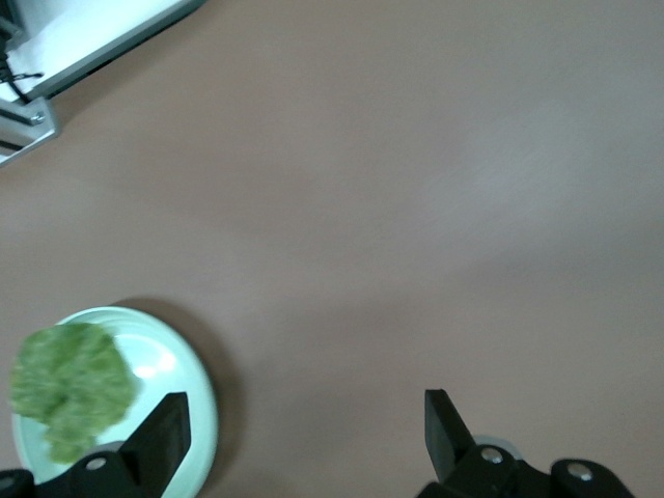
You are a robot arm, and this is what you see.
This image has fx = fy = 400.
measured depth of the surface at column 211, row 119: 36.4 cm
measured depth of the surface at column 118, row 138: 38.0 cm
measured depth of the surface at column 200, row 222: 36.4 cm
measured depth of the surface at column 449, row 212: 32.8 cm
measured depth of the surface at column 245, row 478: 35.4 cm
measured depth of the surface at column 246, row 404: 35.5 cm
lens-to-surface at column 280, row 173 distance: 35.2 cm
